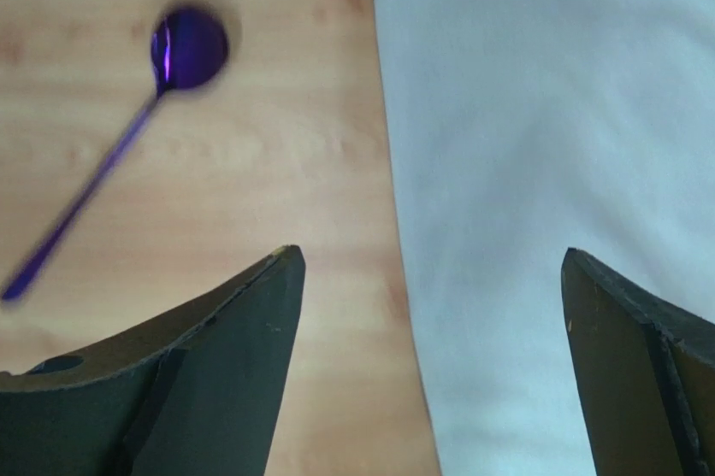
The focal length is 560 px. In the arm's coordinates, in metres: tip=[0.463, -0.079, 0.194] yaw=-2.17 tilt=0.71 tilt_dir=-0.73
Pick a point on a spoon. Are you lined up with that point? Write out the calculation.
Spoon: pixel (125, 140)
Going straight down, the gripper lands at: (402, 170)
Gap right in the image ≈ -0.156 m
Gap up in the image ≈ 0.017 m
Image right, in the arm's axes = (cos(yaw), sin(yaw)) = (cos(-2.17), sin(-2.17)) = (-0.564, -0.826)
Image up, in the arm's axes = (-sin(yaw), cos(yaw)) = (0.826, -0.564)
Move = gap right * image right + gap up * image up = -0.156 * (-0.564, -0.826) + 0.017 * (0.826, -0.564) = (0.102, 0.119) m
Target = tip + move = (0.463, -0.079) + (0.102, 0.119) = (0.565, 0.040) m
Distance to move = sqrt(0.102^2 + 0.119^2) = 0.157 m
Lined up (within 0.02 m)? 0.157 >= 0.02, so no
